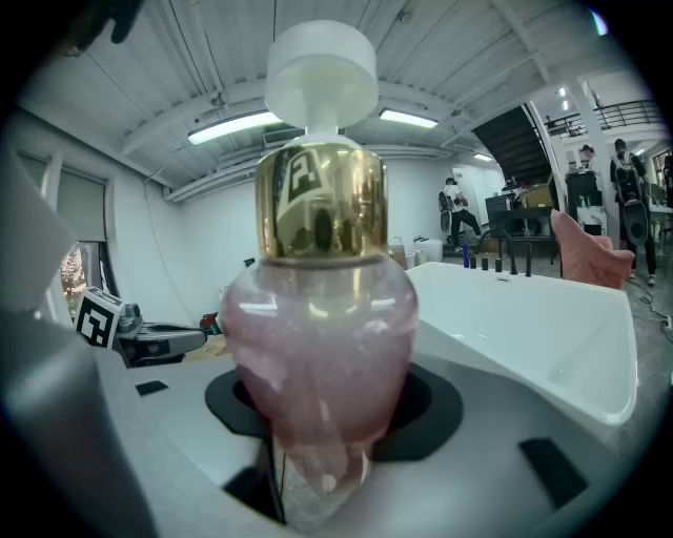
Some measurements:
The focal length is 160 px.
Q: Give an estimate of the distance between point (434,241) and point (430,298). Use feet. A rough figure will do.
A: Point (430,298) lies at a distance from point (434,241) of about 8 feet.
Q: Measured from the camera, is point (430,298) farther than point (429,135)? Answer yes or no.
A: No
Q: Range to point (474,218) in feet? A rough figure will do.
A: Measured from the camera, point (474,218) is 9 feet away.
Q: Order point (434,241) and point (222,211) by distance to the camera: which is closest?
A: Out of point (434,241) and point (222,211), closest to the camera is point (222,211).
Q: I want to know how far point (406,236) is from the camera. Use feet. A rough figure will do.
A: The estimated depth of point (406,236) from the camera is 11 feet.
